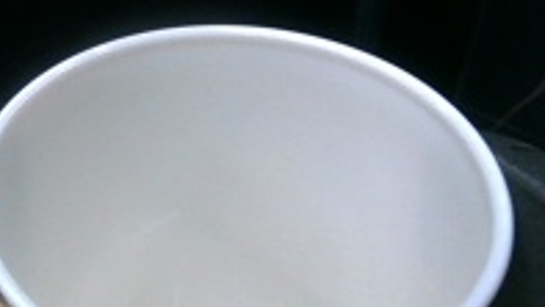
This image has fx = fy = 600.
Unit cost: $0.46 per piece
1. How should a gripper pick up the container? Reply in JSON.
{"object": "white open-topped container", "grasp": "pinch the rim, one finger inside and one outside", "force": "gentle", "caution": "keep it upright in case it holds something"}
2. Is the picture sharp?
No, it is soft and somewhat blurry, with a very dark background.
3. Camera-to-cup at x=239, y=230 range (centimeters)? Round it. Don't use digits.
Thirteen centimetres.
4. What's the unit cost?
The unit cost is $0.46 per piece.
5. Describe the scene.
A round, white, open-topped container with a smooth rim fills most of the view, seen from above at an angle. Its interior looks plain and pale. The surroundings are very dark, with little detail visible.
